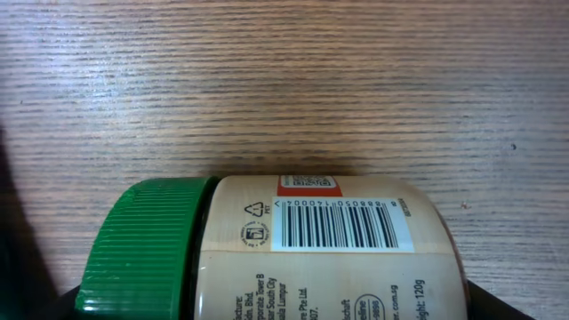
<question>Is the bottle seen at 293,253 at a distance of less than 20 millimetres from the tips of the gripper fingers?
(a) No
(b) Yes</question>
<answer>a</answer>
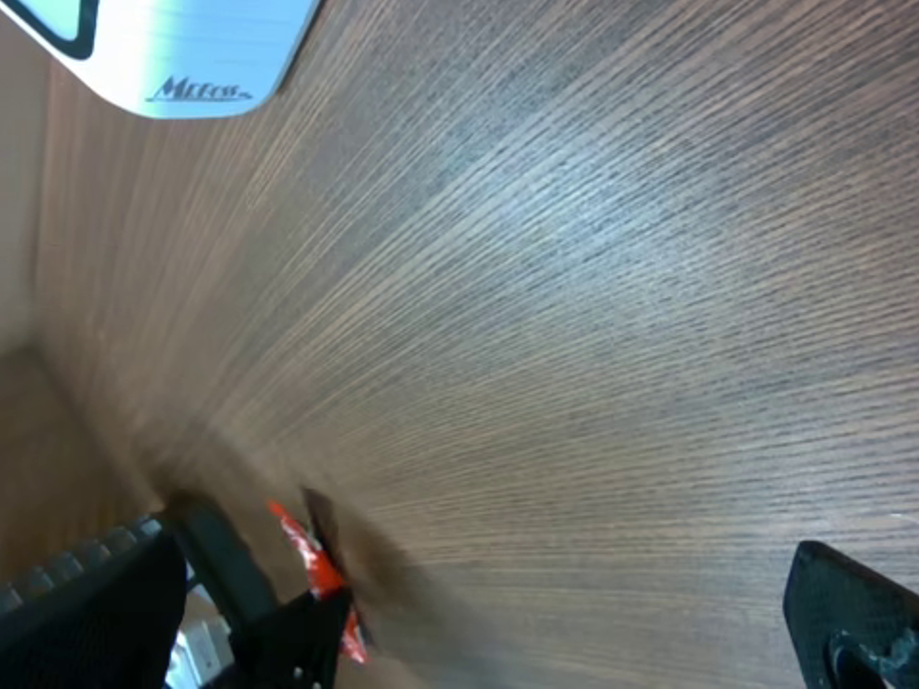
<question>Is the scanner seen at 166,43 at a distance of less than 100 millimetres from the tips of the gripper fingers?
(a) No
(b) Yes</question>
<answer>a</answer>
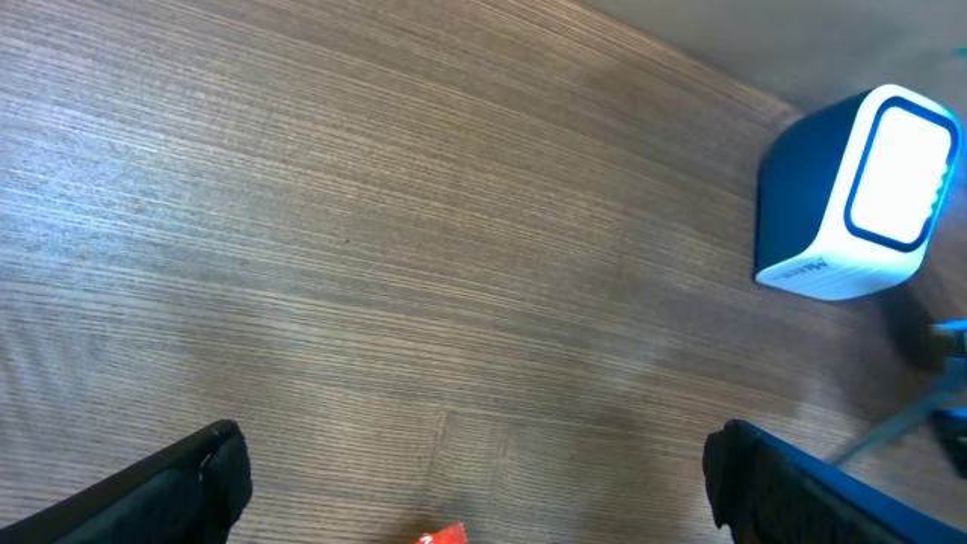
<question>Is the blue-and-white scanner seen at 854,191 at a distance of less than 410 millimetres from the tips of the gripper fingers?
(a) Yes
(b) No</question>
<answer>a</answer>
